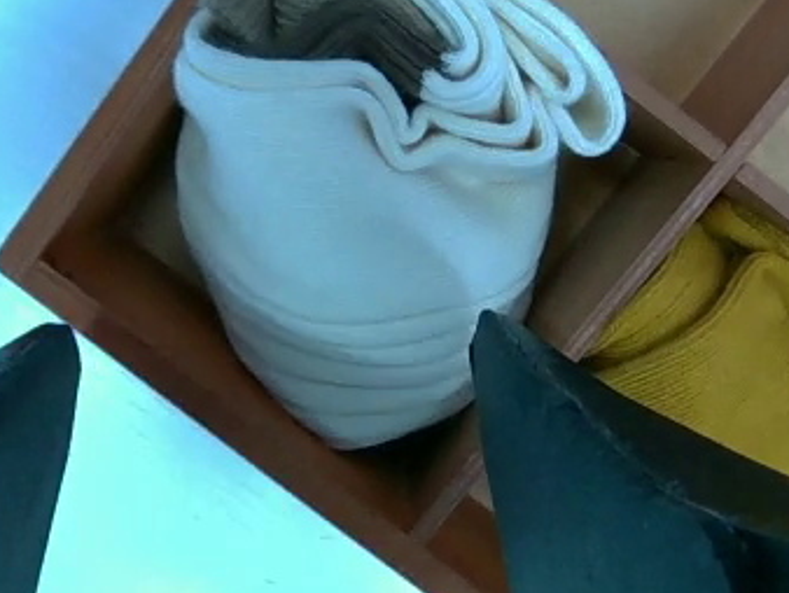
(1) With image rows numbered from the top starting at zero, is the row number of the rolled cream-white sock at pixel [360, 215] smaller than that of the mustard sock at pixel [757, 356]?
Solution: yes
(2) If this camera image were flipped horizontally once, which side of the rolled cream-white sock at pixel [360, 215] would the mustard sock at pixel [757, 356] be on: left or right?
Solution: left
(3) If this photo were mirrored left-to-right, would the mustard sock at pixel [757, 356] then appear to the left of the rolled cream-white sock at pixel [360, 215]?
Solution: yes
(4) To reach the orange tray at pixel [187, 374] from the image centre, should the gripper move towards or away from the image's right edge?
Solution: away from
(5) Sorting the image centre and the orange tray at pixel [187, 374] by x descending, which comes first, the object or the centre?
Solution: the centre
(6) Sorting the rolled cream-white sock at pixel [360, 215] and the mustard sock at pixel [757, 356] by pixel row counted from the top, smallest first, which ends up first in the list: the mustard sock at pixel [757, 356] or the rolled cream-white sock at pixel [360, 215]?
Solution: the rolled cream-white sock
